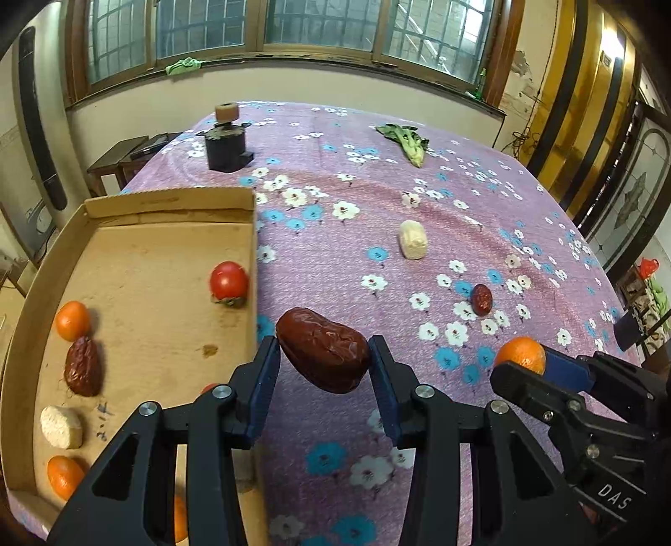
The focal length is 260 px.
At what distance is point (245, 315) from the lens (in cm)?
18.3

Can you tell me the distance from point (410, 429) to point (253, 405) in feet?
0.164

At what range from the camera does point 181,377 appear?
0.466 feet

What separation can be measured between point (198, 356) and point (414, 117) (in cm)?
140.5

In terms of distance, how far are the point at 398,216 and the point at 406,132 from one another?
0.301 meters

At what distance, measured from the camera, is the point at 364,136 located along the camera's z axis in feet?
1.486

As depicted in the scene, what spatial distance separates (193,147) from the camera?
0.351m

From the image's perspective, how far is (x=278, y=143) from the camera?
15.25 inches

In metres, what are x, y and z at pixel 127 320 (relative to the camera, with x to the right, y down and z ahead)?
(-0.150, 0.034, 0.156)

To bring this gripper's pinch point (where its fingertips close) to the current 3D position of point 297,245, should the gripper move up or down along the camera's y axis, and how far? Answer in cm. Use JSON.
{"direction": "up", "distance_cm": 6.2}

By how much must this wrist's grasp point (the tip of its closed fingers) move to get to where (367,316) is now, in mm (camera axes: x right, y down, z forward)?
(35, -4, 67)

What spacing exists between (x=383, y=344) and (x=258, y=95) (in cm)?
135.7

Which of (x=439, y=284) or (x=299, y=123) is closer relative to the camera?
(x=439, y=284)

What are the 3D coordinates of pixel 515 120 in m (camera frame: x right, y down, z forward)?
(1.125, -0.904, 0.986)

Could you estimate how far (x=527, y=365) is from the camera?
0.091 m

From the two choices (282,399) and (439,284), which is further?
(439,284)

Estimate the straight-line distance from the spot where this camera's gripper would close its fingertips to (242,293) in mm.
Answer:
74

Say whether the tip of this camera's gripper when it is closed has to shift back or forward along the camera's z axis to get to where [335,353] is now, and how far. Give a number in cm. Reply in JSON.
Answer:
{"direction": "back", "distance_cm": 2.9}

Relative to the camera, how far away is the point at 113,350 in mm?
138

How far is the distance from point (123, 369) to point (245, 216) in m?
0.177

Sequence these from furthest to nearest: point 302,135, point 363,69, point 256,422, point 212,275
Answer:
point 363,69, point 302,135, point 212,275, point 256,422

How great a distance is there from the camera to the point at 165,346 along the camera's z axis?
0.152 m

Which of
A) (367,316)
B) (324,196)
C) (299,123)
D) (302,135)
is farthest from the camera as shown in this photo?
(299,123)

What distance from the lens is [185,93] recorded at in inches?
38.26

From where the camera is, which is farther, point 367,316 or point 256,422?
point 367,316

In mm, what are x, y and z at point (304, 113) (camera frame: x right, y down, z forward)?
(-42, -380, 520)

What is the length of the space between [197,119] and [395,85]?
1045mm
